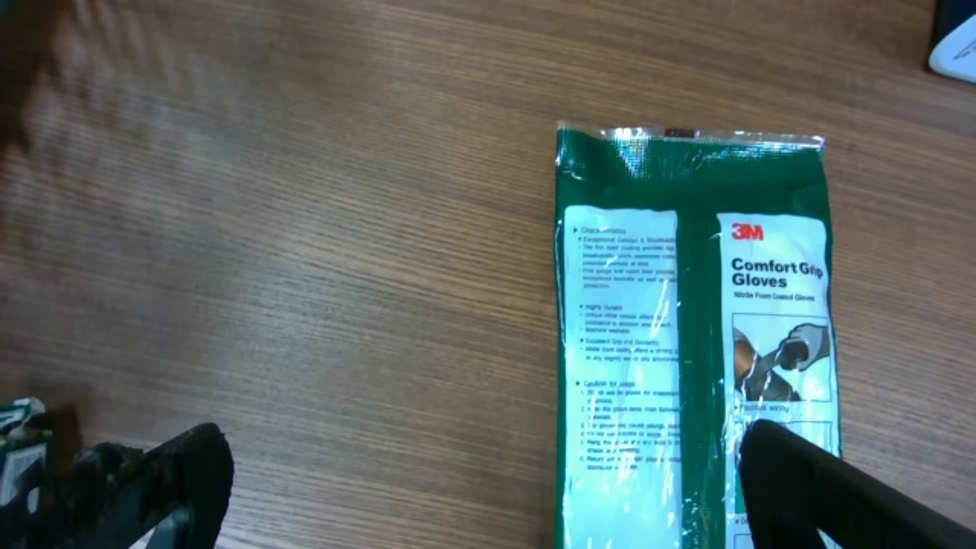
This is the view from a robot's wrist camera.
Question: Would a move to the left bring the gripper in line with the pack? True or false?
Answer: False

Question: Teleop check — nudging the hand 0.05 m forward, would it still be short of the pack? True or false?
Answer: True

